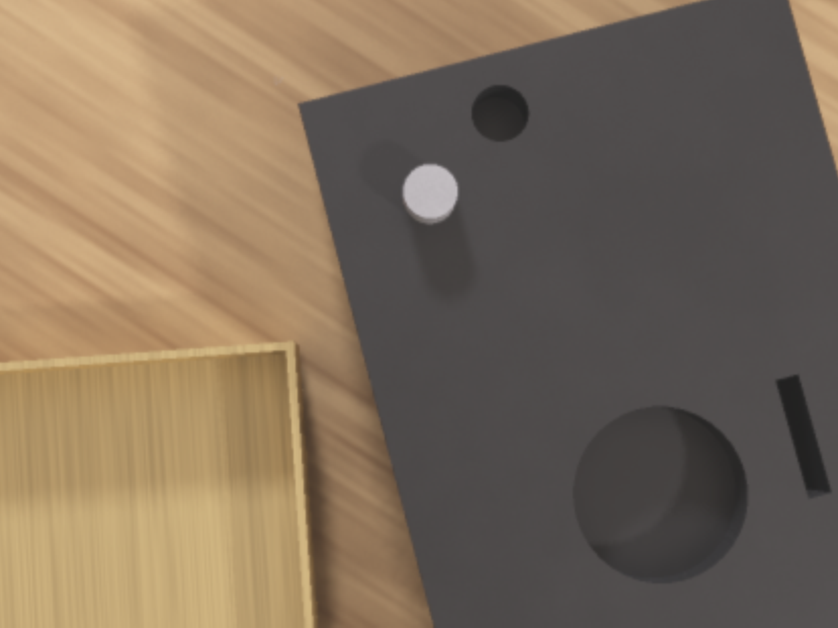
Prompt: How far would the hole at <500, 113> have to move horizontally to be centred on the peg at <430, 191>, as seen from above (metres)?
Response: 0.03 m.

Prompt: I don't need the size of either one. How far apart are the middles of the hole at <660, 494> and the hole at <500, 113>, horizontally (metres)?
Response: 0.10 m.

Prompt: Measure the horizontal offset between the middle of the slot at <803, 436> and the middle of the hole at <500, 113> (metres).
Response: 0.11 m.

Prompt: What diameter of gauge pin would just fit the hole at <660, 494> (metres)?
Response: 0.04 m.

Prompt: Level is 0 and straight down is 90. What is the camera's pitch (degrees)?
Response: 86°.

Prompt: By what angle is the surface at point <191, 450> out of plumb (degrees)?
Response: 90°.

